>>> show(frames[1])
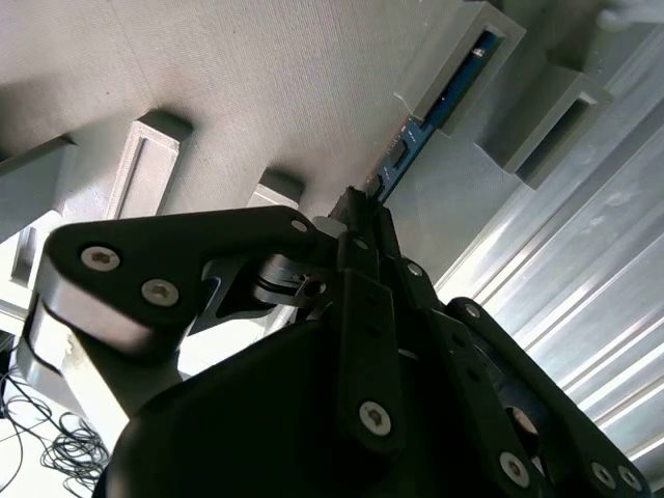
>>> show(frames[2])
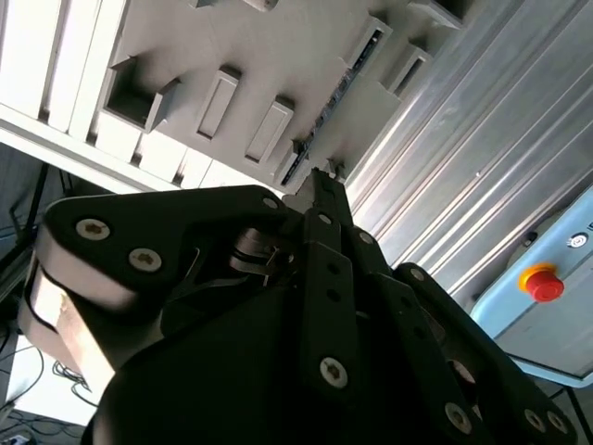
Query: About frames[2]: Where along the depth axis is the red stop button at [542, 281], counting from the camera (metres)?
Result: 0.334 m
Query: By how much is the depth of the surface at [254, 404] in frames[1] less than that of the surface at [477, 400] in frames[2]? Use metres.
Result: 0.029 m
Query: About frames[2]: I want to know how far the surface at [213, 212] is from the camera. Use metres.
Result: 0.101 m
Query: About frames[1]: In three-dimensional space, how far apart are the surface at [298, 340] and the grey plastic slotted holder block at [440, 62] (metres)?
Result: 0.091 m
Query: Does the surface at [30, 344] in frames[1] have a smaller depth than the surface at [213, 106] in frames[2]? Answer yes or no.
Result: yes
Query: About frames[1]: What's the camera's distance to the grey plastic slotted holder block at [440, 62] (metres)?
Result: 0.121 m
